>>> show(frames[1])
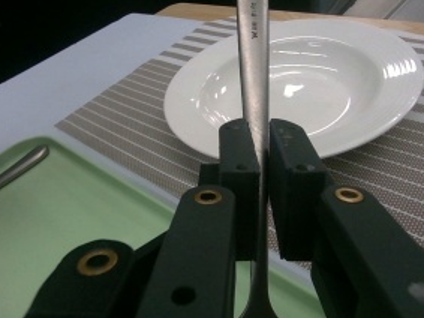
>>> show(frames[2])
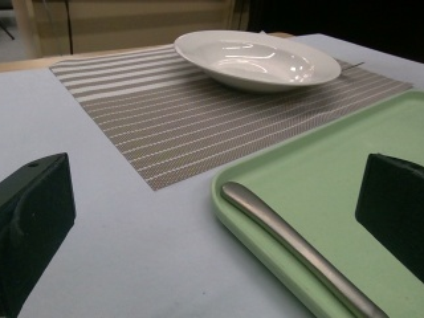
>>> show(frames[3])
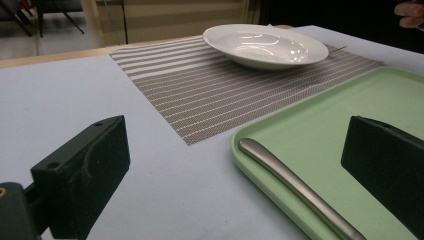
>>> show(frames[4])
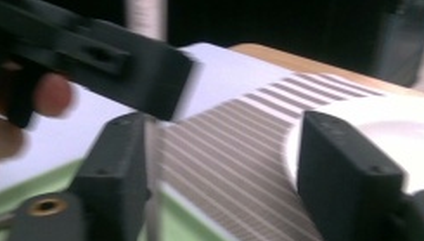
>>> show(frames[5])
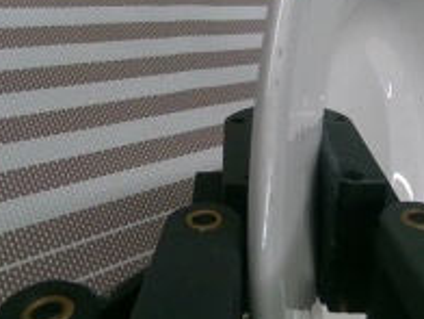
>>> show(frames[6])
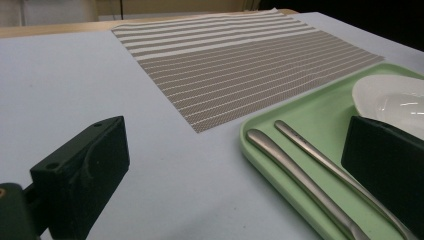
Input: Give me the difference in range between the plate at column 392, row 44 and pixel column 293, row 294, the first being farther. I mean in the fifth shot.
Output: 3.7 inches
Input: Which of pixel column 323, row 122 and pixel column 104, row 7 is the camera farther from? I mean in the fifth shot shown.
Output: pixel column 104, row 7
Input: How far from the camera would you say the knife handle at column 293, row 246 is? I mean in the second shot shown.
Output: 6.5 inches
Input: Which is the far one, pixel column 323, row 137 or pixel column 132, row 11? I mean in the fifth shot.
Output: pixel column 132, row 11
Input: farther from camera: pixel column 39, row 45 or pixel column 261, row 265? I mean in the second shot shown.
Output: pixel column 39, row 45
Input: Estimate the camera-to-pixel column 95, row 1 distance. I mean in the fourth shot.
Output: 41.8 inches
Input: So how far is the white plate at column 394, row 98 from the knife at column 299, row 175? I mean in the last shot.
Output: 7.4 inches
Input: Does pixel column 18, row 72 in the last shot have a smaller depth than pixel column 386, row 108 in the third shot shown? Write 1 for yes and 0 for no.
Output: 1
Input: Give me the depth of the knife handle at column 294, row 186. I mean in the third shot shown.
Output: 6.3 inches
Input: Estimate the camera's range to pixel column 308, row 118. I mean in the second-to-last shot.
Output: 3.4 inches
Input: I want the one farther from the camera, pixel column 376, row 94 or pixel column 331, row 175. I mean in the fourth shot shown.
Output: pixel column 376, row 94
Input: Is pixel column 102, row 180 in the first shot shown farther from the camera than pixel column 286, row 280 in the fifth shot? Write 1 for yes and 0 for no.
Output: 1
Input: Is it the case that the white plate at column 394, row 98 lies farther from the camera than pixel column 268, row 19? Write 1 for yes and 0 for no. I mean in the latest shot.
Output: 0
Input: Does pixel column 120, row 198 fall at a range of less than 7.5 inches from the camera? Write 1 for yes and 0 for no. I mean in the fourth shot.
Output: 1
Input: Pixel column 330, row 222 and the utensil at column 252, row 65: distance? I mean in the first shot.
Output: 3.0 inches
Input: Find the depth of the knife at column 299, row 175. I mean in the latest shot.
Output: 6.8 inches
